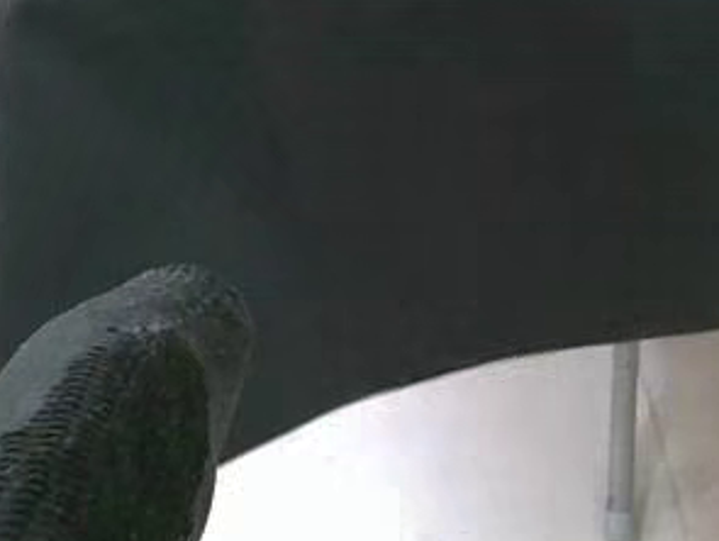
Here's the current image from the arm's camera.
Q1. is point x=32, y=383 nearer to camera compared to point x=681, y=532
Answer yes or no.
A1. yes

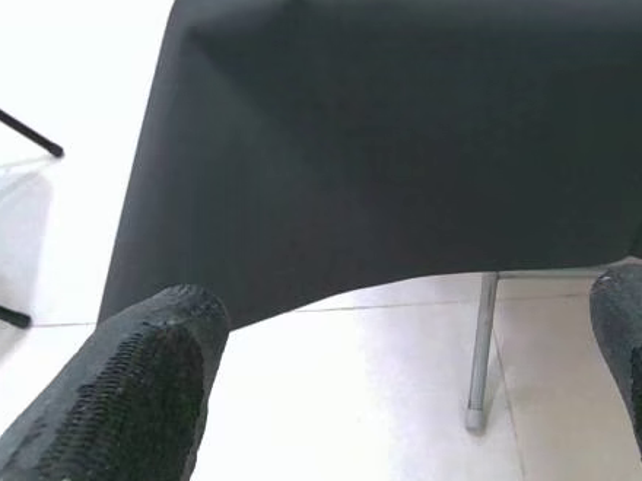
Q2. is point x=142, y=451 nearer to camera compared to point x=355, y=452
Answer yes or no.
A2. yes

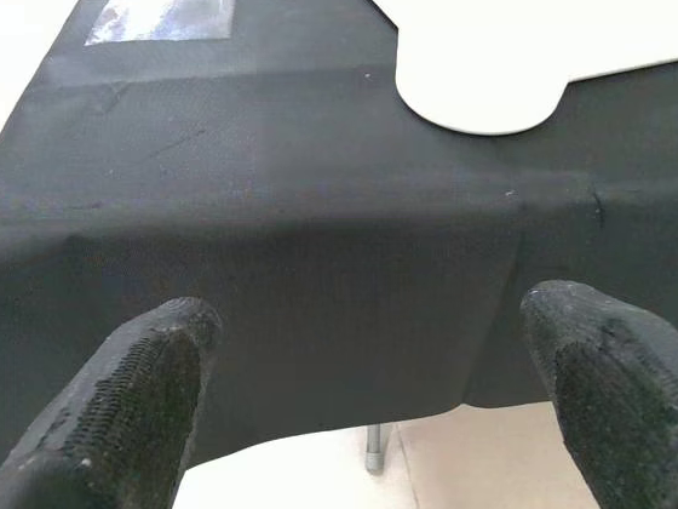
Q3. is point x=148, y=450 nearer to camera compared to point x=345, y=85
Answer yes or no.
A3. yes

